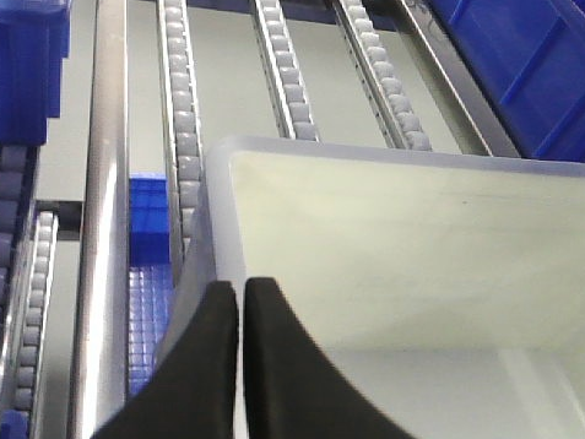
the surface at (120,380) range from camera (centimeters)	41
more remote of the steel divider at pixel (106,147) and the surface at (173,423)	steel divider at pixel (106,147)
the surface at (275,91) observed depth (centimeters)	70
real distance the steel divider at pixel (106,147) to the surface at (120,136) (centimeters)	2
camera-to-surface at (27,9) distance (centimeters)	46
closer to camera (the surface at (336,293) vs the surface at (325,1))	surface at (336,293)
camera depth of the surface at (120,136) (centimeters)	60
